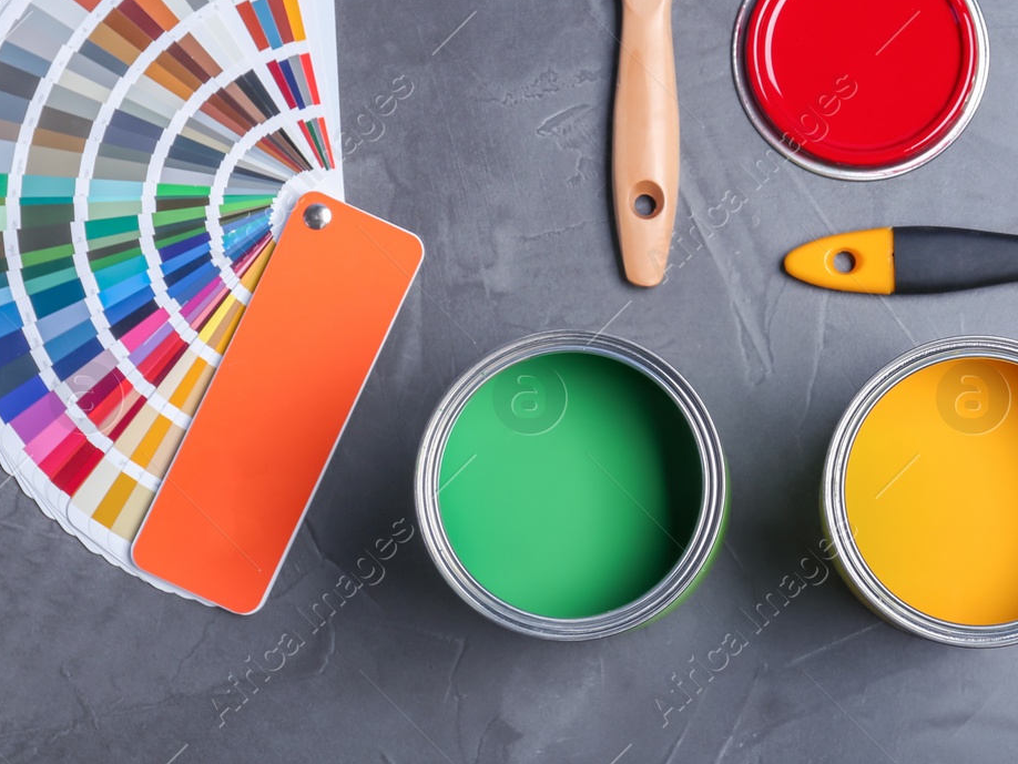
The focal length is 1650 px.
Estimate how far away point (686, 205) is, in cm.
60.4
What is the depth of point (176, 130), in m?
0.603
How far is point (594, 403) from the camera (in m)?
0.560
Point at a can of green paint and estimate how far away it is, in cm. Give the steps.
Location: (571, 485)
Edges: (423, 449), (724, 525)
Span in pixels = sqrt((724 - 423)^2 + (525 - 449)^2) = 310 px
Physical span ≈ 10.5 cm
Distance = focal length * physical span / span in pixels = 1650 * 10.5 / 310 = 55.9 cm
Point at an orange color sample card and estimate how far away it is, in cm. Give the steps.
Location: (278, 404)
Edges: (190, 591), (367, 215)
Span in pixels = sqrt((367 - 190)^2 + (591 - 215)^2) = 416 px
Physical span ≈ 15.0 cm
Distance = focal length * physical span / span in pixels = 1650 * 15.0 / 416 = 59.5 cm
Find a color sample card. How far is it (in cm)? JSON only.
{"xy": [135, 170], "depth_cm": 60.3}
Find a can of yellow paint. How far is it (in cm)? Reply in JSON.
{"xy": [976, 490], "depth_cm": 55.9}
